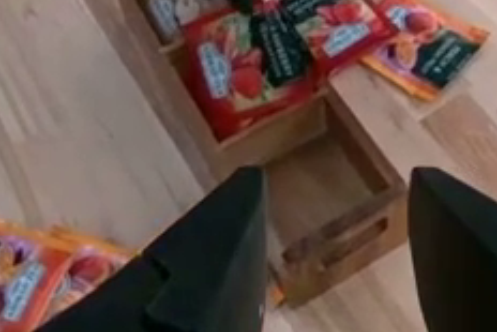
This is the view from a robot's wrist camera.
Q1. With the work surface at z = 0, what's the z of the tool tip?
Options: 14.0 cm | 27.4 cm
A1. 27.4 cm

